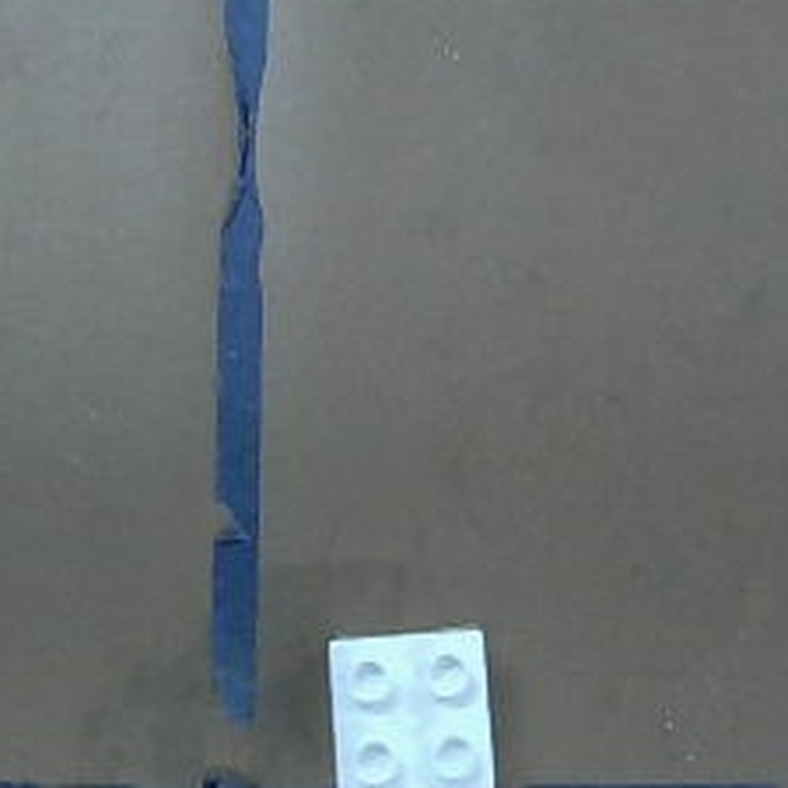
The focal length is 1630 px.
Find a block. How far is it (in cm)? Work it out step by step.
Location: (411, 695)
Endpoints: (335, 721), (489, 708)
Size in pixels = √((489 - 335)² + (721 - 708)²) = 155 px
True size ≈ 3.1 cm
Depth = focal length × true size / size in pixels = 1630 × 3.1 / 155 = 32.6 cm
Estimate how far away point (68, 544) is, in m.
0.358
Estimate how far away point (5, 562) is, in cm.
35.8
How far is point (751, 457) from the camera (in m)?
0.354
